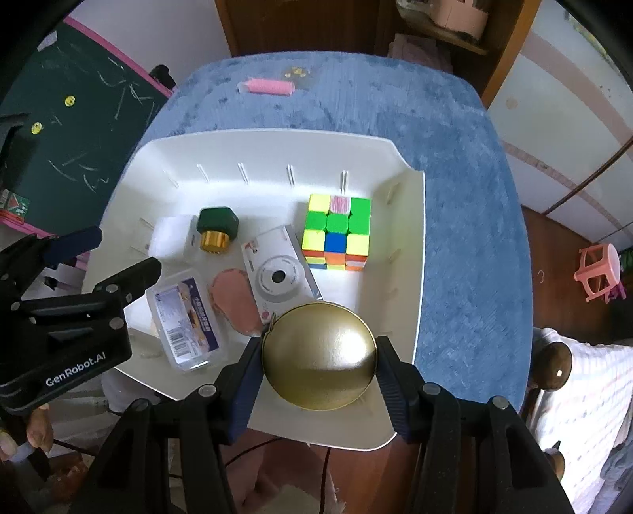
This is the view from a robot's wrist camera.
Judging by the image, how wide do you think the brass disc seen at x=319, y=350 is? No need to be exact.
Around 5 centimetres.

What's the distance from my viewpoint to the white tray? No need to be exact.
Around 25 centimetres.

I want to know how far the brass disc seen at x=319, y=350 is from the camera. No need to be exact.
Around 10 centimetres.

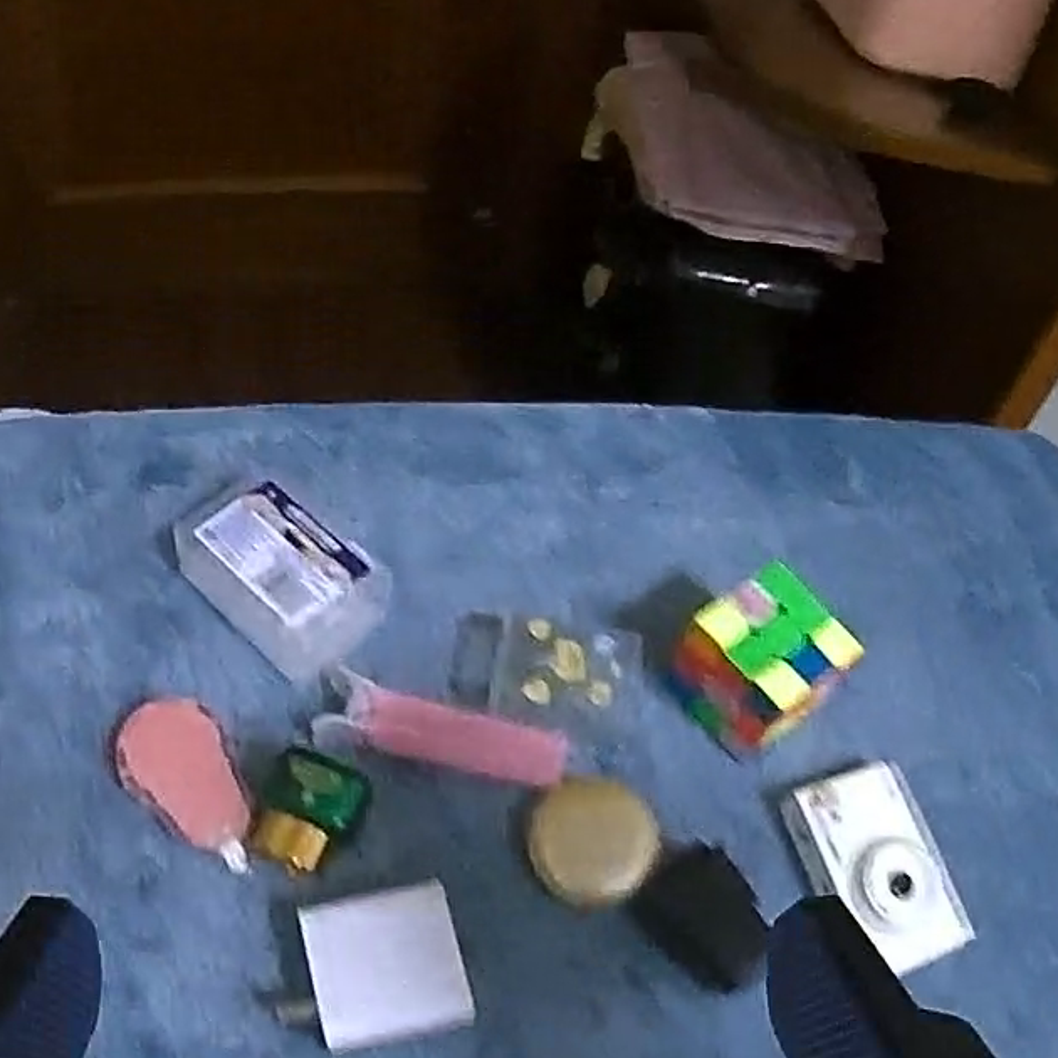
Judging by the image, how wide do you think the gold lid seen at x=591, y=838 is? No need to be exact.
Around 5 centimetres.

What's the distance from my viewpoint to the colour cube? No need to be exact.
Around 40 centimetres.

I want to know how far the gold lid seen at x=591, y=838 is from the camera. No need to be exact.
Around 40 centimetres.

